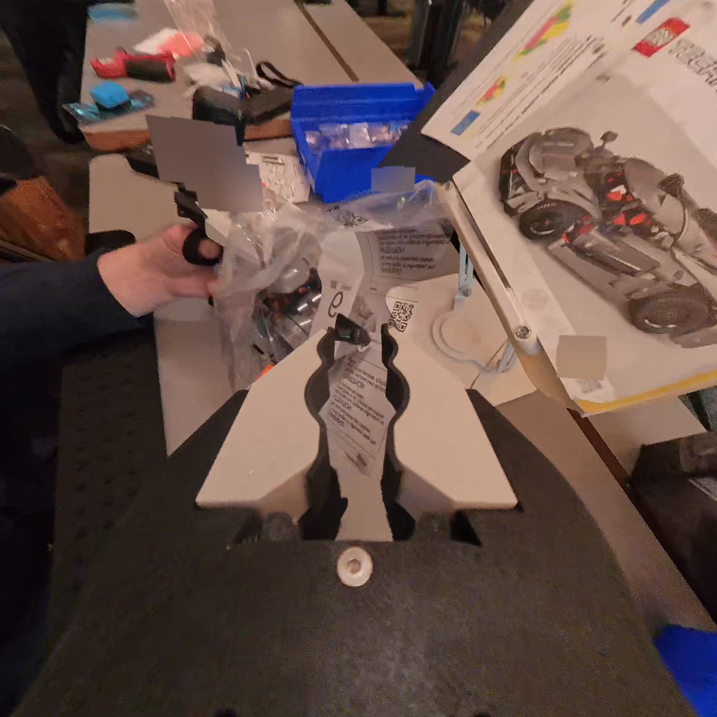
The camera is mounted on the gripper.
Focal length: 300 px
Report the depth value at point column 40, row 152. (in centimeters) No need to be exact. 165 cm
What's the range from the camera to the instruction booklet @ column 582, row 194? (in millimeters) 243 mm
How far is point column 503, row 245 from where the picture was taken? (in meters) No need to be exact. 0.27 m
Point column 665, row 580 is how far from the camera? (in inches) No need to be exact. 13 in
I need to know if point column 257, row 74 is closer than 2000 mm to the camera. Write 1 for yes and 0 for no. 1
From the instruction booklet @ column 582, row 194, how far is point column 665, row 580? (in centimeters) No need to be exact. 42 cm
